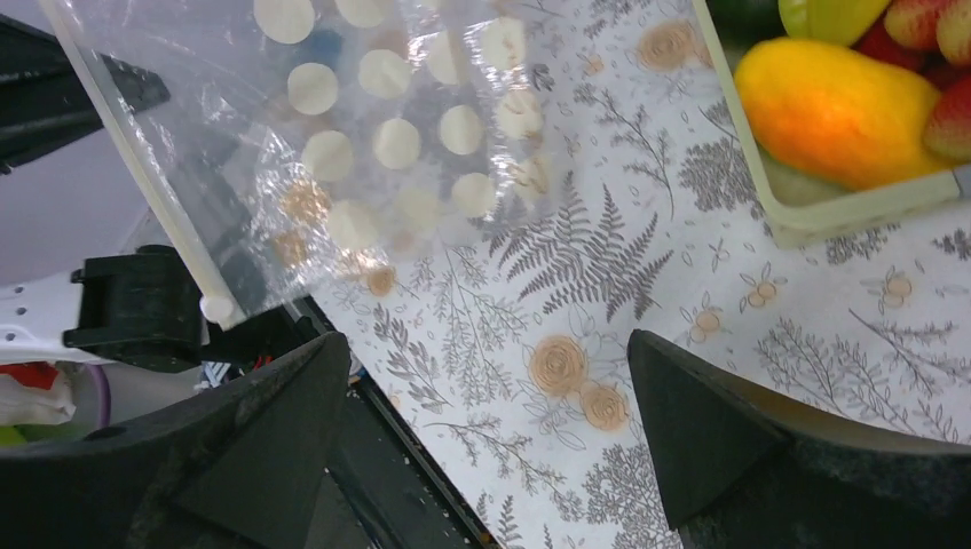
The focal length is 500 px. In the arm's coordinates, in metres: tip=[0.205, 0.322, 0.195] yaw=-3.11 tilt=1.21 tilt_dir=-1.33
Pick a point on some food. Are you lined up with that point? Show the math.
Food: pixel (837, 105)
Spot straight below the gripper: (635, 383)
Offset right in the picture ≈ 0.121 m
Offset up in the picture ≈ 0.121 m
Picture right, in the arm's axes = (cos(yaw), sin(yaw)) = (cos(-3.11), sin(-3.11)) = (-1.000, -0.032)
Picture up, in the arm's axes = (-sin(yaw), cos(yaw)) = (0.032, -1.000)
Move = offset right × picture right + offset up × picture up = 0.121 × (-1.000, -0.032) + 0.121 × (0.032, -1.000) = (-0.117, -0.125) m
New position = tip + move = (0.205, 0.322) + (-0.117, -0.125) = (0.088, 0.197) m
Length of the move = √((-0.117)² + (-0.125)²) = 0.171 m
Lined up (within 0.02 m)? 0.171 ≥ 0.02, so no
